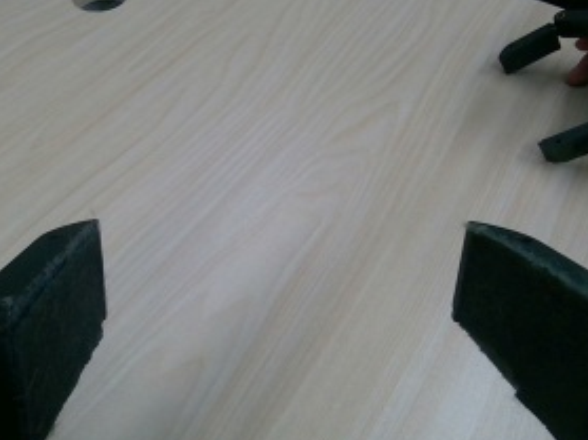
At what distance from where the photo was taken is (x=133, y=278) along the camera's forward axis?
0.833ft

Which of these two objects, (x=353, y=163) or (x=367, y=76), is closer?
(x=353, y=163)

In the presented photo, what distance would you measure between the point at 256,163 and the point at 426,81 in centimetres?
16.5

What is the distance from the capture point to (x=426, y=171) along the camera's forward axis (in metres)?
0.33

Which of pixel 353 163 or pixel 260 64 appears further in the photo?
pixel 260 64

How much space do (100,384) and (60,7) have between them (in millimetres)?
336

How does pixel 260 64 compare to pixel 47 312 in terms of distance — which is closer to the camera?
pixel 47 312

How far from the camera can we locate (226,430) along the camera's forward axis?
0.22 meters

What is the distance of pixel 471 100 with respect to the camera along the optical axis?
0.37 metres

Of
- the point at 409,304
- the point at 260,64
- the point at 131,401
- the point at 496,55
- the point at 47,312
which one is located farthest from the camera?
the point at 496,55

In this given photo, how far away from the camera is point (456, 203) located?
313mm

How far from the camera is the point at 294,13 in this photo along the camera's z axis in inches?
16.17

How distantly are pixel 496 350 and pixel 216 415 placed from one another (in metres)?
0.17

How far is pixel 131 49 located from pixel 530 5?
0.37m

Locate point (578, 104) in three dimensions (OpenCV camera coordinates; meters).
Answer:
(0.220, -0.091, 0.383)

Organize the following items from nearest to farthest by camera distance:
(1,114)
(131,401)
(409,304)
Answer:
(131,401)
(409,304)
(1,114)

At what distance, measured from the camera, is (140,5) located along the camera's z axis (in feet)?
1.30

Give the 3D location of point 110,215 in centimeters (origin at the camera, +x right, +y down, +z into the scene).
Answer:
(-11.4, -0.3, 27.4)

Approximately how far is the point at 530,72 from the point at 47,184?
38.5cm

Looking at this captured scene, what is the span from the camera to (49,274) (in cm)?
7.1

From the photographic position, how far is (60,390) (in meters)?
0.07

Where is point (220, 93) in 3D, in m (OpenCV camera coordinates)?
(-0.057, -0.097, 0.345)

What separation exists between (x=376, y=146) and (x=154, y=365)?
0.21 metres
